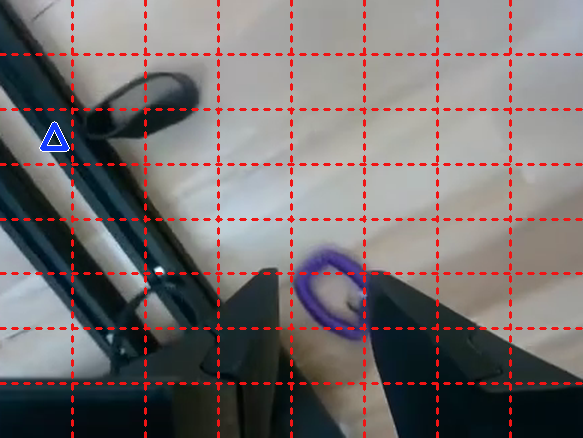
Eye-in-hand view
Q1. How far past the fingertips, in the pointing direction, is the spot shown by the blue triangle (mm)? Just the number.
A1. 123

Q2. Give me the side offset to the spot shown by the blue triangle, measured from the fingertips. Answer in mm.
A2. left 126

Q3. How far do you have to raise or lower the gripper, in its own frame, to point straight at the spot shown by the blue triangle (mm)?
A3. up 21

